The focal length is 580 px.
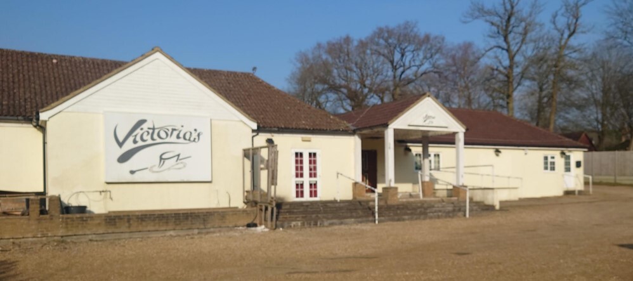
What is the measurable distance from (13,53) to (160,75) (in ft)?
19.1

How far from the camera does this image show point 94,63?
20.8 m

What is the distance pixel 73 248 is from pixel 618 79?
45.5 meters

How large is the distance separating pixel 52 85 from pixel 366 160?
1286 cm

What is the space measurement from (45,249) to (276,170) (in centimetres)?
666

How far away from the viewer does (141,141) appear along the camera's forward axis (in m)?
17.6

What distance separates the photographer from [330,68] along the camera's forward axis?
51.4 meters

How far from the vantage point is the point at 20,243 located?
1395 cm

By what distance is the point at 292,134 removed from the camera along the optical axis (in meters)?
21.2

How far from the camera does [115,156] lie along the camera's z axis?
17.2m

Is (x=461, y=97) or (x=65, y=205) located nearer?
(x=65, y=205)

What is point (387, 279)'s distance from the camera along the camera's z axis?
929 cm

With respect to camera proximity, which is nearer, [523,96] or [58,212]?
[58,212]

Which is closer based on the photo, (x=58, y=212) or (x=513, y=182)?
(x=58, y=212)

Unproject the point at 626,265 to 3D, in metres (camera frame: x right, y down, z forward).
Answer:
(5.51, 2.22, 10.28)

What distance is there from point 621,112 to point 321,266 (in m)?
46.8

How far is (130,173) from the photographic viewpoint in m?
17.4

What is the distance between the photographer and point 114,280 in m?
9.70

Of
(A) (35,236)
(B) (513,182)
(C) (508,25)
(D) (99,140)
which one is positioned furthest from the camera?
(C) (508,25)

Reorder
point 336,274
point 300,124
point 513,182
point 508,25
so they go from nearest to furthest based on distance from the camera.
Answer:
1. point 336,274
2. point 300,124
3. point 513,182
4. point 508,25

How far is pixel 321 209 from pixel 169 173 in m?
5.08

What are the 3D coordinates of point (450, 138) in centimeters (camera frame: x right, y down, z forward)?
(635, -9, 2756)

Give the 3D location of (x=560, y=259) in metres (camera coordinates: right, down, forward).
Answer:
(4.64, 2.26, 11.03)
